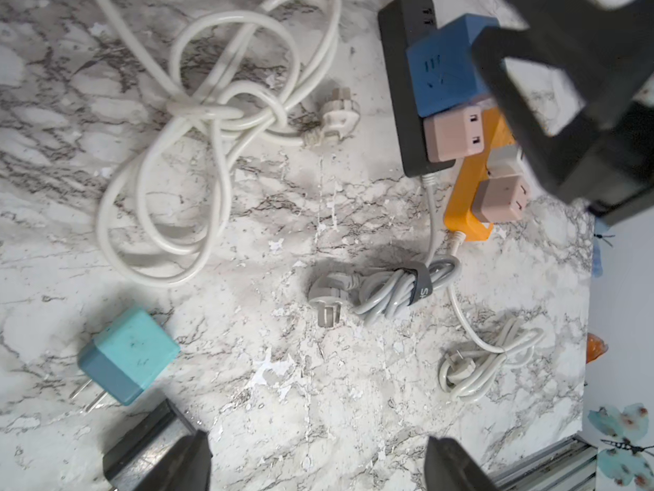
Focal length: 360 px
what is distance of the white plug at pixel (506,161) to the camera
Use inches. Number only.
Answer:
15.8
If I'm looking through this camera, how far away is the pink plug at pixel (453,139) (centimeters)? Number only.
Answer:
33.3
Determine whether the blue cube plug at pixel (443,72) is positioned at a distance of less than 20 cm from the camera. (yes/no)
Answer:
No.
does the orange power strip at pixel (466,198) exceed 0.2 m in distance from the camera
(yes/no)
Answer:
Yes.
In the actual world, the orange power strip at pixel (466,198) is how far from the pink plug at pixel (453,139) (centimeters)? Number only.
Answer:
10.1
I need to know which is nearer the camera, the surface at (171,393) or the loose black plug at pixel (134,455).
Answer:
loose black plug at pixel (134,455)
